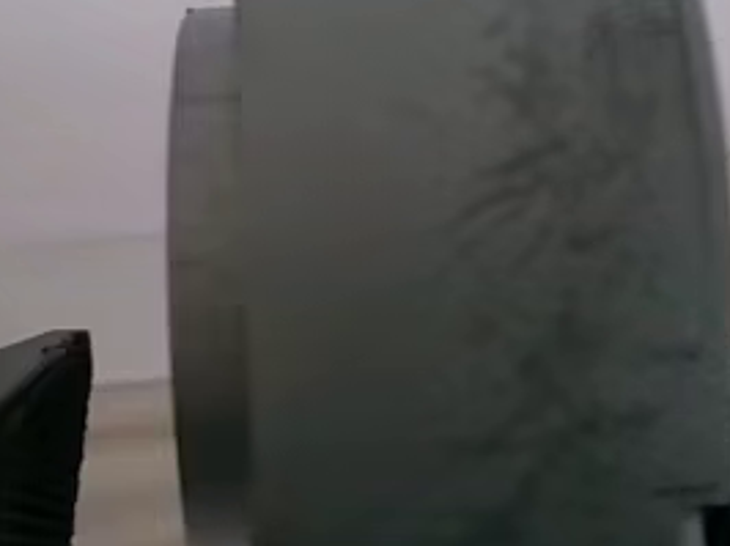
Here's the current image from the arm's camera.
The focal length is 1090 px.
> How far does point (544, 149) lie from the point of view of this shot (cm)?
7.6 centimeters
> Need depth of point (262, 286) from the camera. Give it in cm.
7.3 centimeters
> distance from camera to point (514, 358) (cm)?
7.3 centimeters
> Depth to point (467, 525), please. Give it in cm.
7.2 centimeters
> Please determine how far apart point (514, 358) and point (544, 149) are. Give it in cm.
1.5 centimeters
> From the camera, how far is point (245, 141) (cm)?
7.5 centimeters
